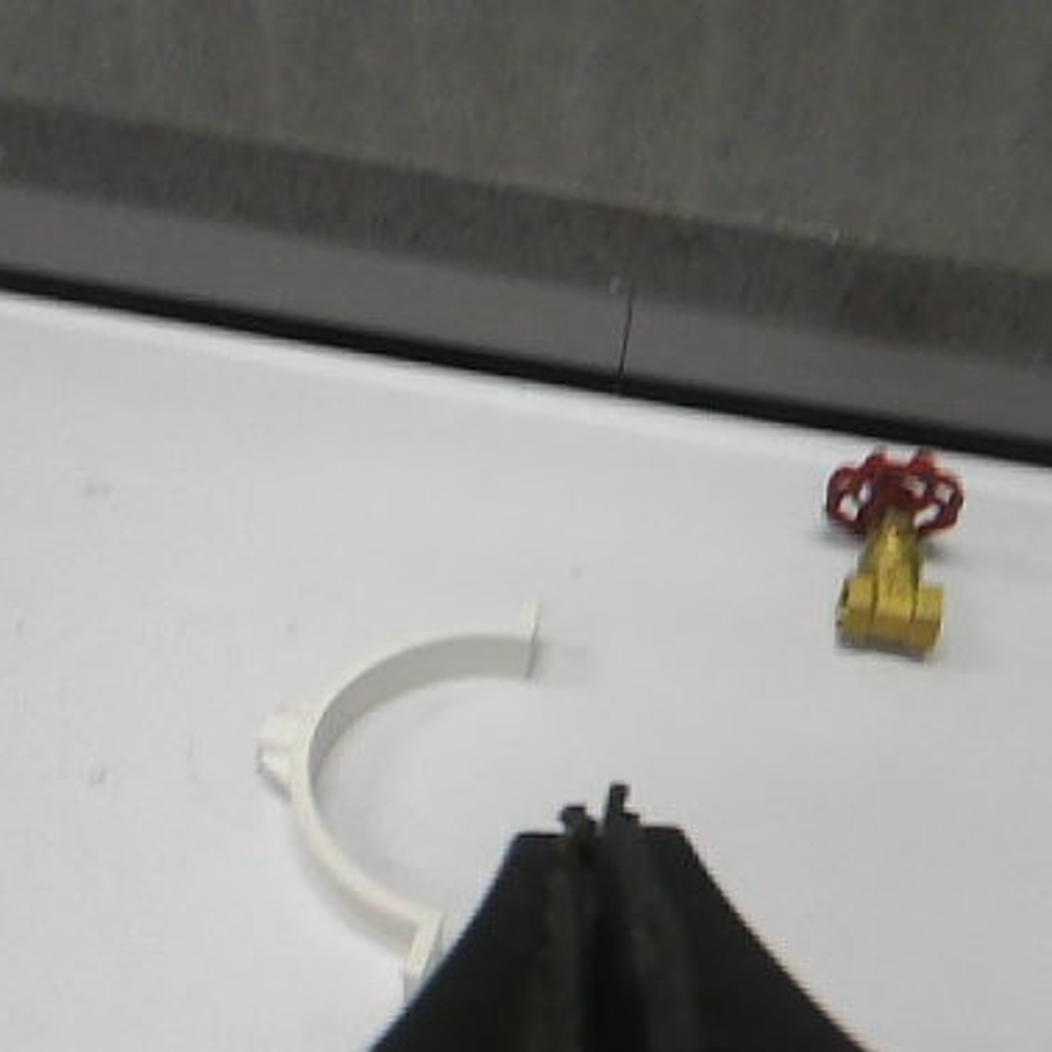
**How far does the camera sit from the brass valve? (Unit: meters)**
0.49 meters

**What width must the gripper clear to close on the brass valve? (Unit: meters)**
0.03 meters

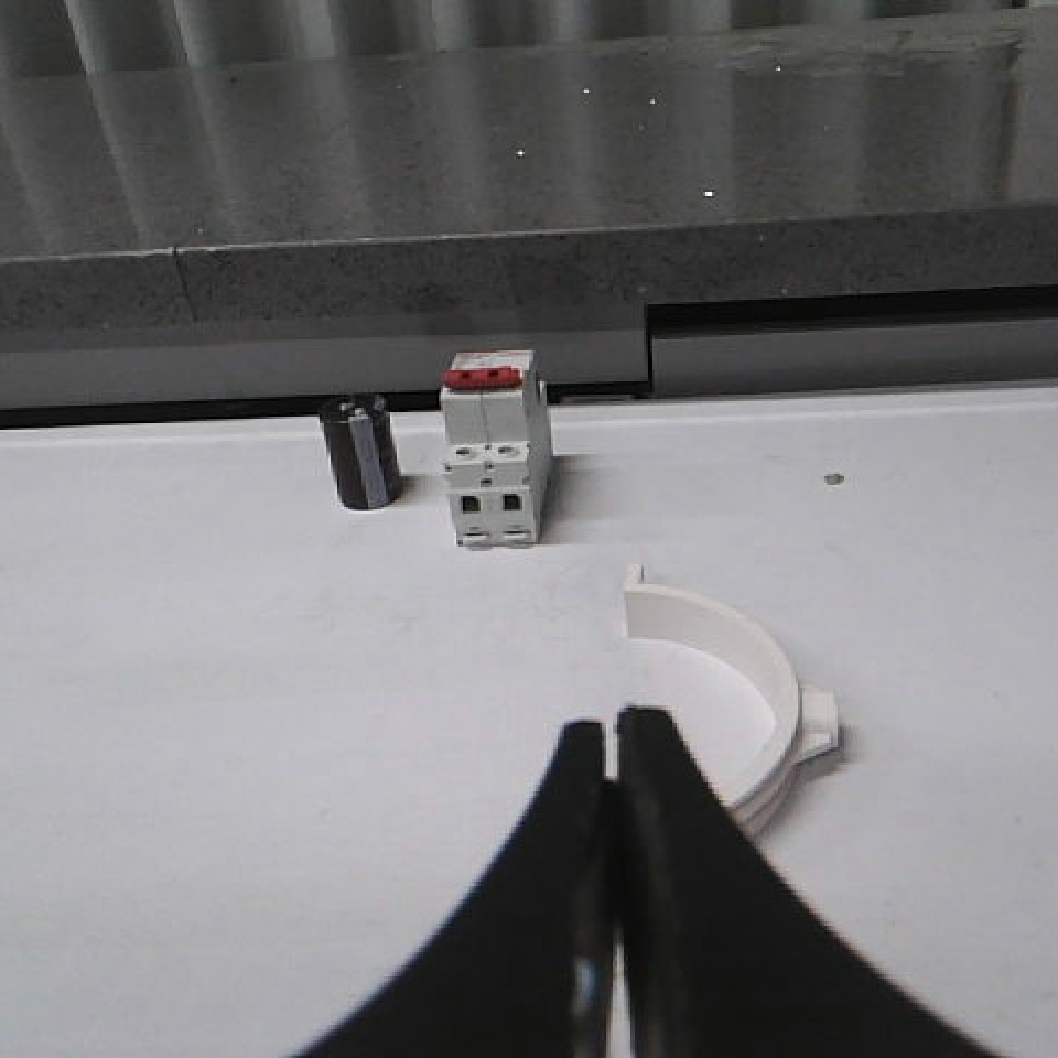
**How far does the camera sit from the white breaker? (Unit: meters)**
0.45 meters

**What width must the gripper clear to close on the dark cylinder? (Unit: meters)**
0.03 meters

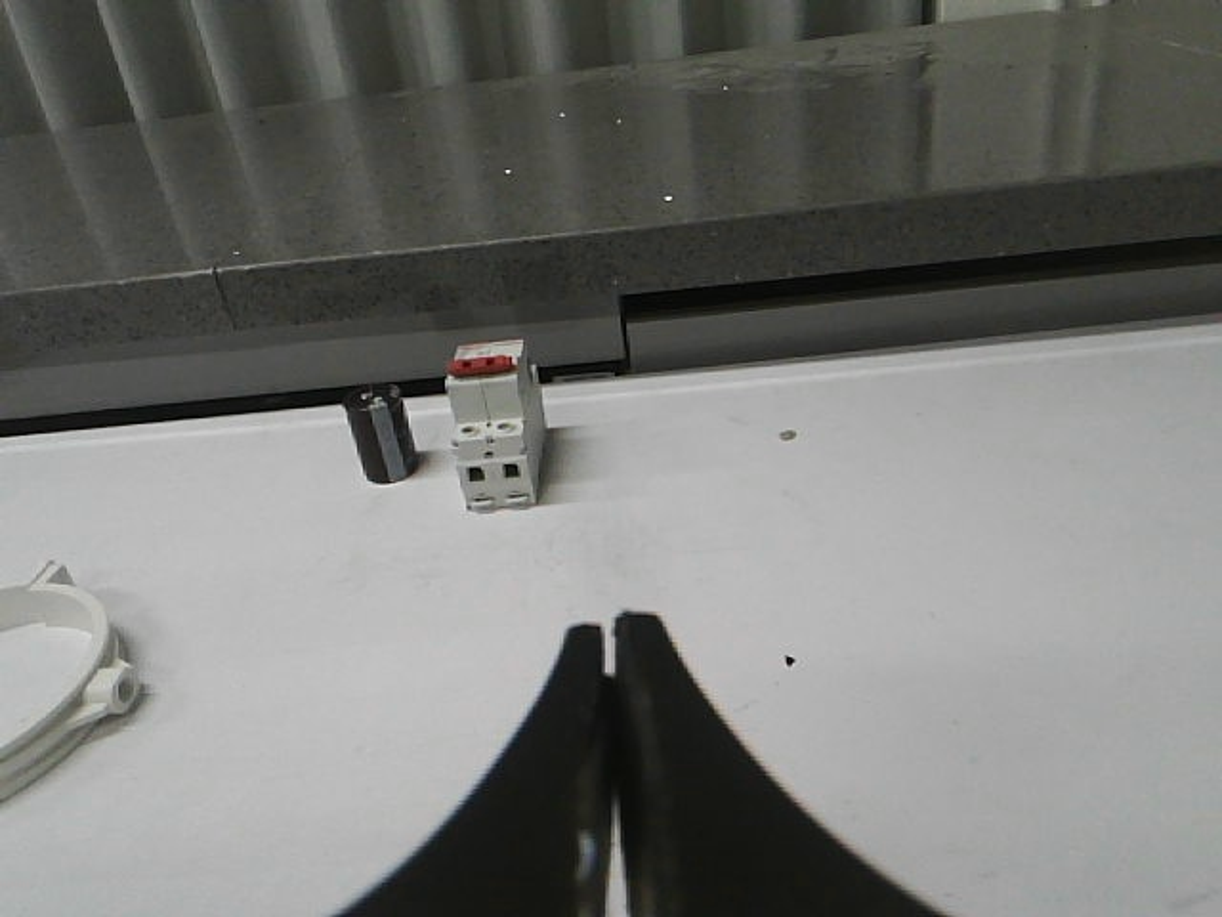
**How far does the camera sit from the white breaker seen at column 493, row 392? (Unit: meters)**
0.45 meters

